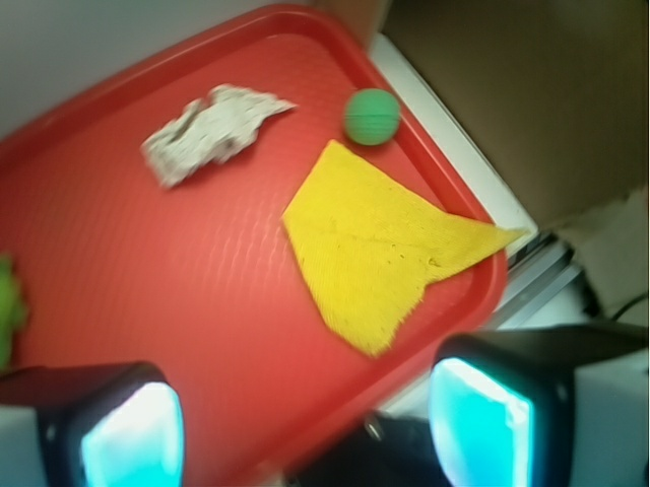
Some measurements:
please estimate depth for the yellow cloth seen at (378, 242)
0.249 m.
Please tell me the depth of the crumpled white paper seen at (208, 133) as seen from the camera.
0.251 m.
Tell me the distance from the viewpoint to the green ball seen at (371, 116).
0.242 m.
